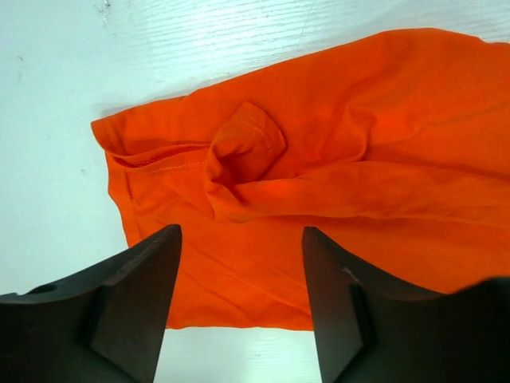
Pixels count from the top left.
The fingertips would come level with the orange-red cloth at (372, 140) after a forward move of 9.1 centimeters.
Relative to the jaws, the side-to-side position of the orange-red cloth is 9.1 centimeters right.
